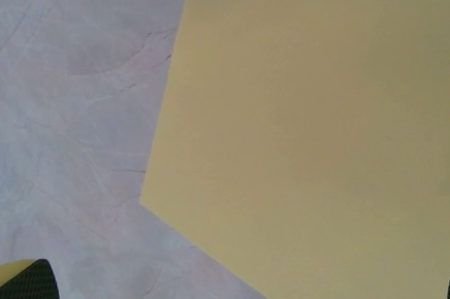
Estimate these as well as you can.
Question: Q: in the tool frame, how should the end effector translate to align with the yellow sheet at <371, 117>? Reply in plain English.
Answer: That's 0.034 m to the right and 0.024 m up.

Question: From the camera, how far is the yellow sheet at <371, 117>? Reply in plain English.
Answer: It's 0.116 m away.

